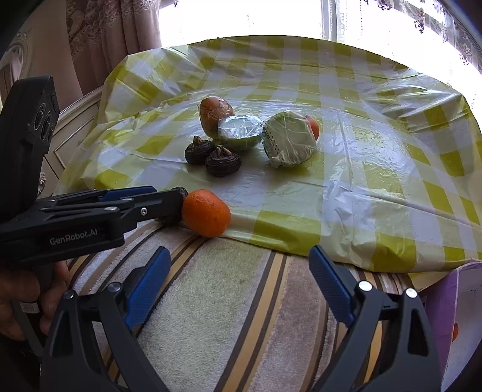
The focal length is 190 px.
Q1. How wide do my fingers need to spread to hold the mandarin? Tell me briefly.
A1. About 0.042 metres across.

Q2. Tell me the distance between the striped cushion located at x=241, y=316 and the yellow checked cloth located at x=361, y=90. Tell me briefly.
A2. Straight line: 0.572 metres.

